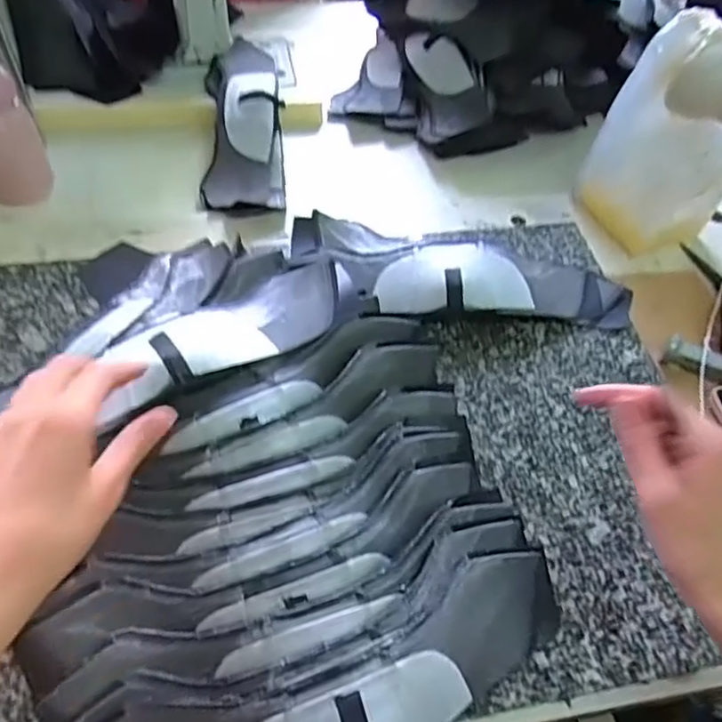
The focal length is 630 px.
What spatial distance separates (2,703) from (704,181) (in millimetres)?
724

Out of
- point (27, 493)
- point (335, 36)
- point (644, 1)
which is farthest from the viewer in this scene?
point (335, 36)

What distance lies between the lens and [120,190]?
727 mm

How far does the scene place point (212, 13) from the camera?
2.745 feet

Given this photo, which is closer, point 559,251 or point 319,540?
point 319,540

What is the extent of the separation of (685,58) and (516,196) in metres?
0.236

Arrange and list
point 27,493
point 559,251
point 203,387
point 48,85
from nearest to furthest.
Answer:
point 27,493 → point 203,387 → point 559,251 → point 48,85

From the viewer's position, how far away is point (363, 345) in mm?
505

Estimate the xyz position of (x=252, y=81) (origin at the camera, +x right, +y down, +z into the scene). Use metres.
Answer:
(-0.133, -0.343, 0.776)

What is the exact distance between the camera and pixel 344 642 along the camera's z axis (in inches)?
14.86

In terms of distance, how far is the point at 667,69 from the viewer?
602mm

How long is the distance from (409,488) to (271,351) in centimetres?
14.9

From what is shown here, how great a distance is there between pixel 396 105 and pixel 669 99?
0.355 meters

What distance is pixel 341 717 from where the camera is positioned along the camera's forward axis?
1.172ft

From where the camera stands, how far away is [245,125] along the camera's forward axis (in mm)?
757

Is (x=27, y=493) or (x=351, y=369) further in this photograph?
(x=351, y=369)

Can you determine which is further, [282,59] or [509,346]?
[282,59]

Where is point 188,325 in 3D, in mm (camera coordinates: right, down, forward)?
(-133, -27, 485)

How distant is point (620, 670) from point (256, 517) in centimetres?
26.8

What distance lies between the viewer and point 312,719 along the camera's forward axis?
357mm

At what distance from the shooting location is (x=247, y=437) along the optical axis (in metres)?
0.457

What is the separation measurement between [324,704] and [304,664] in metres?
0.024

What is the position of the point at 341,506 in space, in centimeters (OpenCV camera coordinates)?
(-1.3, 10.0, 43.5)
